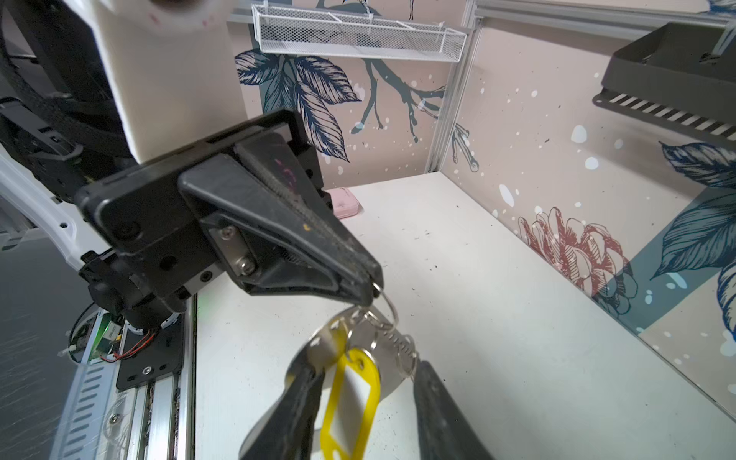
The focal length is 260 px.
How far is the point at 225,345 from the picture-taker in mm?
392

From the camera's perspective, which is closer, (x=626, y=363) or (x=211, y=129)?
(x=211, y=129)

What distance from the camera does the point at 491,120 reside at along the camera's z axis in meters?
0.703

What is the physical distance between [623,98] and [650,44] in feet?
0.278

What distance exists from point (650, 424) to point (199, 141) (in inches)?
24.60

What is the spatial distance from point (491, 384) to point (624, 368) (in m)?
0.245

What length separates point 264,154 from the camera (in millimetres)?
108

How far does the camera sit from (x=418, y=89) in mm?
739

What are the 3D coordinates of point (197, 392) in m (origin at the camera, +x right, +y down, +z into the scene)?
(-0.226, 0.209, 0.345)

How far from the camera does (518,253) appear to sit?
0.609m

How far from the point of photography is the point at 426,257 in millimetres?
571

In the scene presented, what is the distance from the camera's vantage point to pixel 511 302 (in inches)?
19.81

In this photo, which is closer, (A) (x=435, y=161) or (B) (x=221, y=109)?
(B) (x=221, y=109)

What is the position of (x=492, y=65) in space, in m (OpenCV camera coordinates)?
(0.324, -0.390, 0.671)

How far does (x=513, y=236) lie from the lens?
0.655m

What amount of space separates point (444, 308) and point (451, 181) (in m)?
0.458

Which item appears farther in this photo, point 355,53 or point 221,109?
point 355,53

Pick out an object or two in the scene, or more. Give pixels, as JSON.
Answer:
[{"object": "silver key", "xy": [399, 344]}, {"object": "yellow tag", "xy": [350, 401]}]
